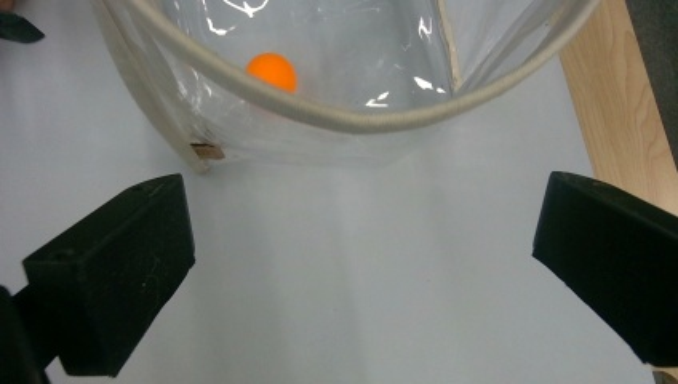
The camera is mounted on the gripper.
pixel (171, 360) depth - 10.6 inches
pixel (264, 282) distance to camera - 11.0 inches
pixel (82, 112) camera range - 11.1 inches
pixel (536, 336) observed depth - 11.4 inches
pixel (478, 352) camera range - 11.2 inches
